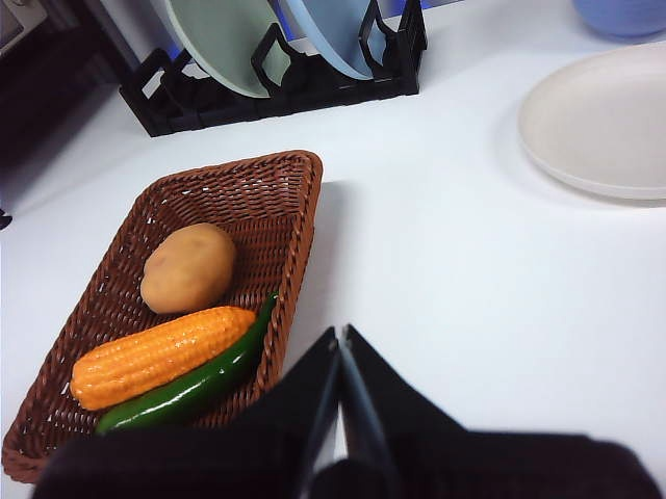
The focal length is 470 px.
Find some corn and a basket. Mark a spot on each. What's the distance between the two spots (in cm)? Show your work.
Corn: at (142, 361), depth ≈ 33.3 cm
Basket: at (260, 198), depth ≈ 46.2 cm
Offset in the image plane ≈ 14.3 cm
Depth offset = 46.2 - 33.3 = 12.9 cm
Straight-line distance = sqrt(offset in the image plane^2 + depth offset^2) = sqrt(14.3^2 + 12.9^2) = 19.3 cm
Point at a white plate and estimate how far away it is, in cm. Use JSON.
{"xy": [593, 120], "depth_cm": 43.0}
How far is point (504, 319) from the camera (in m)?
0.333
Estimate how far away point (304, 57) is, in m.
0.667
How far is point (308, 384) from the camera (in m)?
0.094
